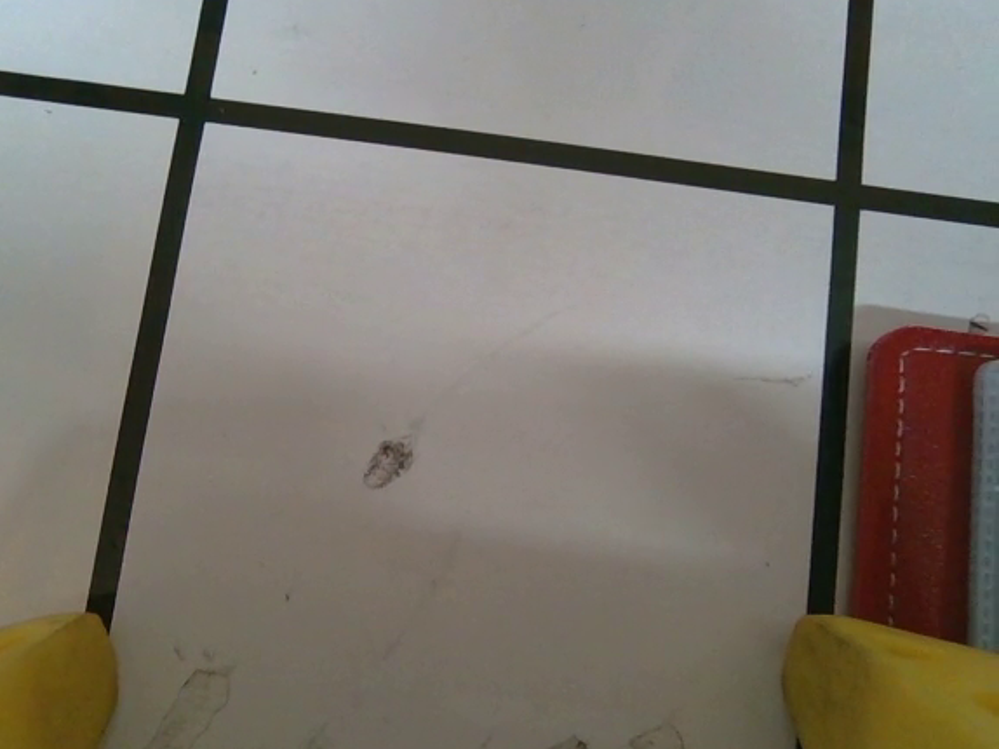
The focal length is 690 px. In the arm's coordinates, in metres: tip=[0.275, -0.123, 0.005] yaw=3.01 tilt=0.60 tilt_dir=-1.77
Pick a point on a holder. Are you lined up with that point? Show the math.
Holder: pixel (912, 479)
Spot straight below the gripper: (448, 645)
Gap right in the picture: about 0.065 m
Gap up in the picture: about 0.023 m
Picture right, in the arm's axes = (cos(yaw), sin(yaw)) = (cos(3.01), sin(3.01)) = (-0.991, 0.131)
Picture up, in the arm's axes = (-sin(yaw), cos(yaw)) = (-0.131, -0.991)
Move = gap right * picture right + gap up * picture up = 0.065 * (-0.991, 0.131) + 0.023 * (-0.131, -0.991) = (-0.067, -0.014) m
Target = tip + move = (0.275, -0.123) + (-0.067, -0.014) = (0.208, -0.137) m
Length of the move = sqrt((-0.067)^2 + (-0.014)^2) = 0.068 m
Lined up (within 0.02 m)? 0.068 >= 0.02, so no
